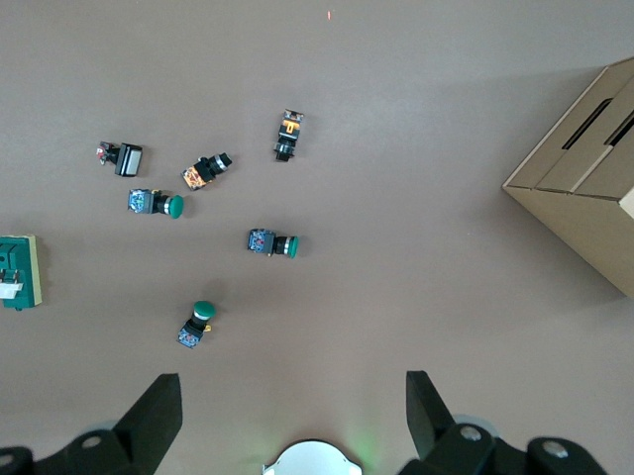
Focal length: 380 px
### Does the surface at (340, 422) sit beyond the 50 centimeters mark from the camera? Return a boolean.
True

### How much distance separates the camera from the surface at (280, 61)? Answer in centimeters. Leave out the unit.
59.1

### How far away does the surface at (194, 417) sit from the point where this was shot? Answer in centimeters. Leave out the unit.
71.1

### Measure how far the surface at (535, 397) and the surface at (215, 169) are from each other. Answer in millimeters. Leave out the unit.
703

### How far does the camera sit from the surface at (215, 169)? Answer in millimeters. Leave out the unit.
600

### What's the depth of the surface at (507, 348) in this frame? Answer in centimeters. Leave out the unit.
68.8

